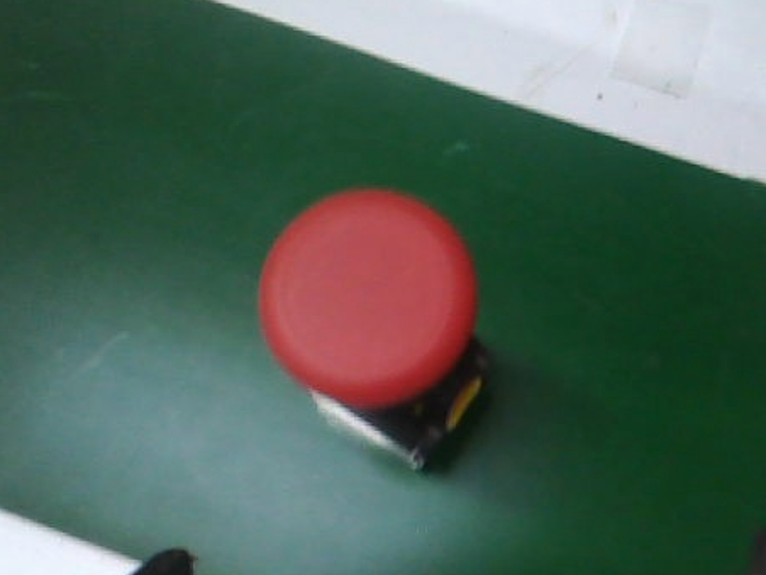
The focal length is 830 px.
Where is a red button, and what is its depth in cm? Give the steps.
Location: (370, 282)
Opposite edges: (274, 249), (466, 345)
Apparent span = sqrt((466 - 274)^2 + (345 - 249)^2) = 215 px
True span ≈ 3.7 cm
Distance from the camera = focal length * true span / apparent span = 830 * 3.7 / 215 = 14.3 cm
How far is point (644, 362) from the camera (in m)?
0.22
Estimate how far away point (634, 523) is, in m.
0.21
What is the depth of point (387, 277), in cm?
14.0
